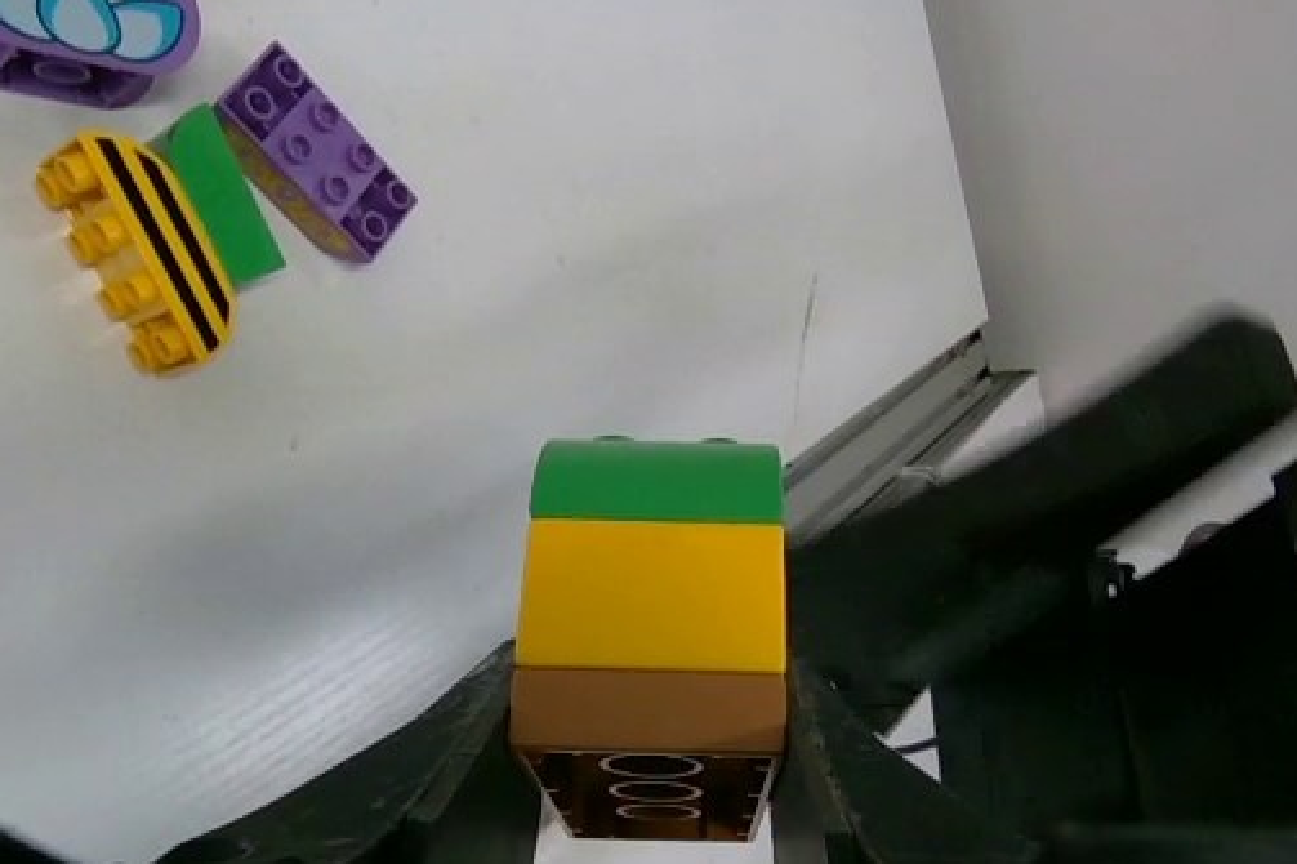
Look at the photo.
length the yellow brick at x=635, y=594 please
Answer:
1.2 inches
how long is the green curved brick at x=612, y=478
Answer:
1.3 inches
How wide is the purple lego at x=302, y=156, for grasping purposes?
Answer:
1.3 inches
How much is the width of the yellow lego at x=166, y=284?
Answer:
1.3 inches
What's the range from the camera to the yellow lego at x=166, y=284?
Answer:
10.7 inches
